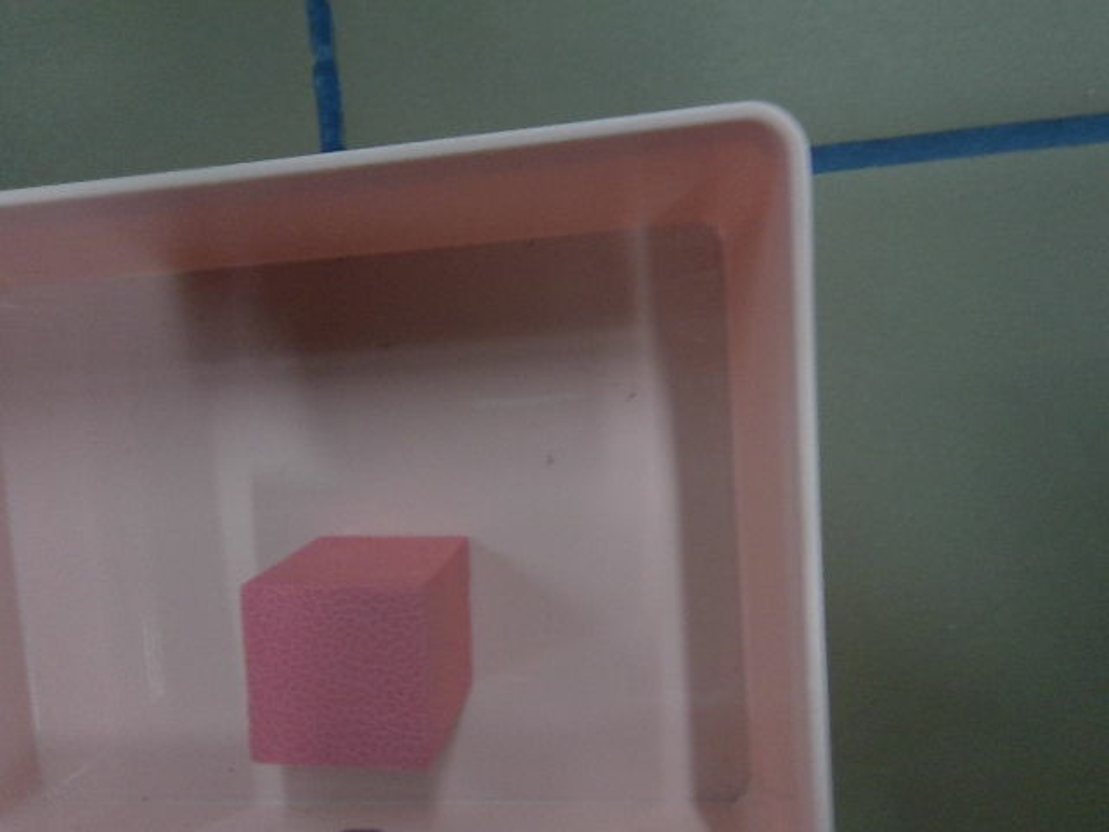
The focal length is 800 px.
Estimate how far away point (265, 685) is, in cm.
26.3
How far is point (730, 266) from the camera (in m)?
0.292
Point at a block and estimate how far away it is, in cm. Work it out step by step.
Pixel: (356, 624)
Opposite edges: (356, 538), (356, 765)
Span in the image = 765 − 538 = 227 px
Actual span ≈ 8.0 cm
Depth = focal length × actual span / span in the image = 800 × 8.0 / 227 = 28.2 cm
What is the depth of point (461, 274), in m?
0.309
